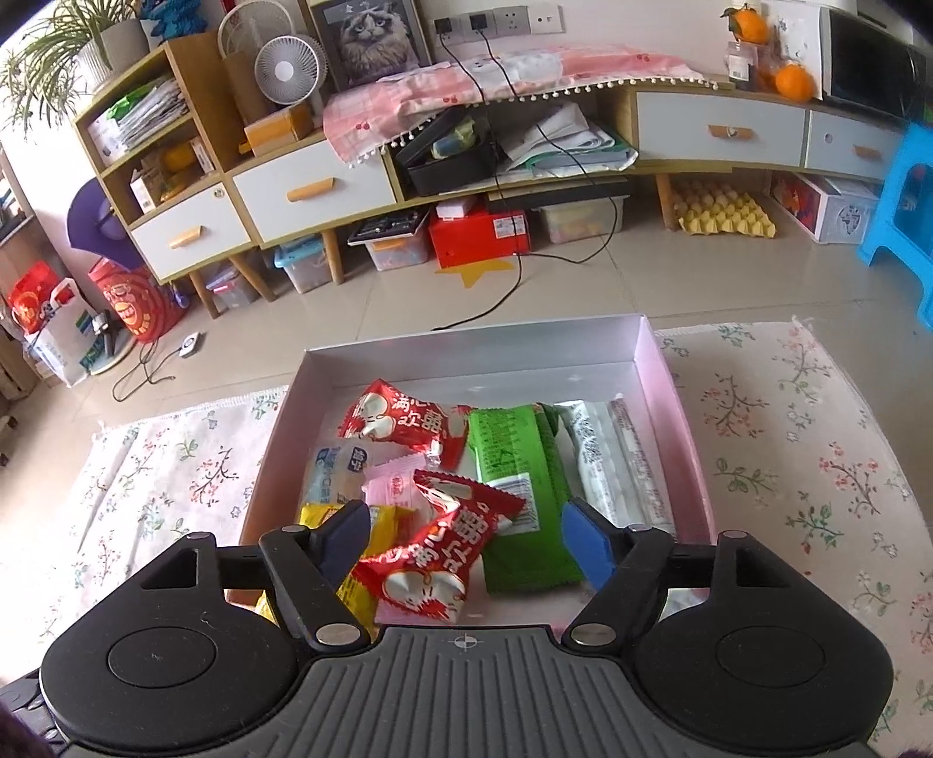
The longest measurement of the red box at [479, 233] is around 0.227 m.
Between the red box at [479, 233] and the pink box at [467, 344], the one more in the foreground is the pink box.
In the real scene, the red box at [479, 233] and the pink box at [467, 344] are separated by 0.735 m, point to point.
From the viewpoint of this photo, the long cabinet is 0.708 m away.
